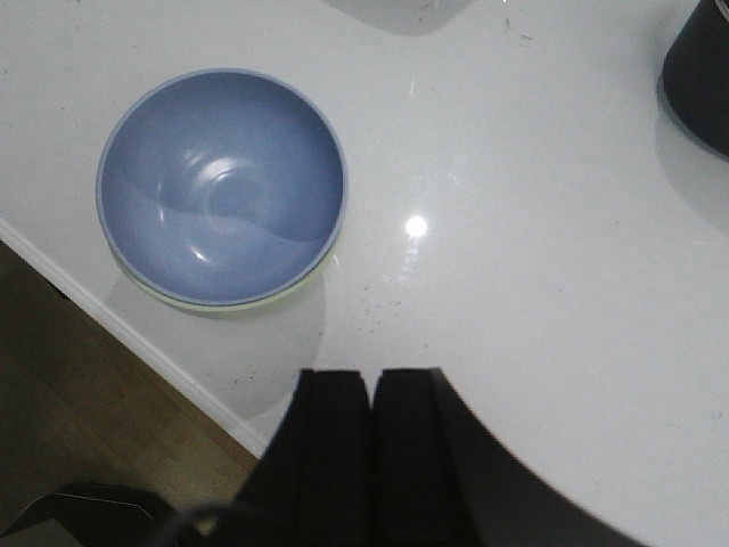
Camera-to-spot at pixel (50, 434) range? Tell me briefly.
The depth of the spot at pixel (50, 434) is 100.5 centimetres.
Tell me if the spot at pixel (295, 253) is farther away than the spot at pixel (616, 71). Reply YES or NO.
NO
how far behind the spot at pixel (619, 223), depth-wise, is the spot at pixel (162, 405)? Answer in a sentence.
The depth gap between the spot at pixel (619, 223) and the farther spot at pixel (162, 405) is 63.6 centimetres.
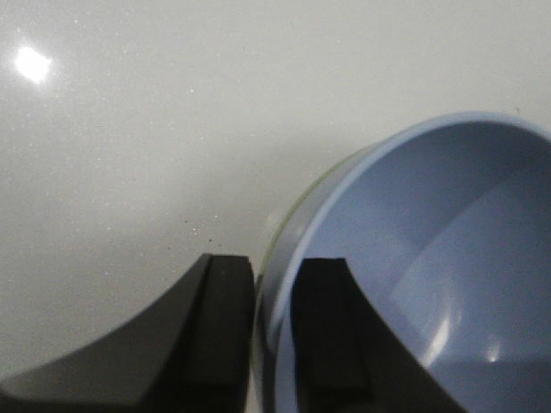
Camera-to-spot at pixel (328, 395) range? Tell me briefly.
The depth of the spot at pixel (328, 395) is 7.2 centimetres.
Tell me if the spot at pixel (226, 366) is farther away than the spot at pixel (2, 101). Reply YES or NO.
NO
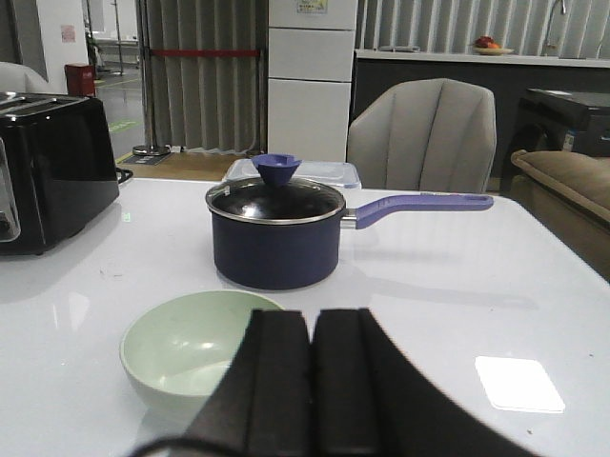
Camera-to-spot at pixel (570, 209) range? Tell me briefly.
The depth of the spot at pixel (570, 209) is 140.2 centimetres.
Tell me if the spot at pixel (396, 151) is farther away than the spot at pixel (244, 230). Reply YES or NO.
YES
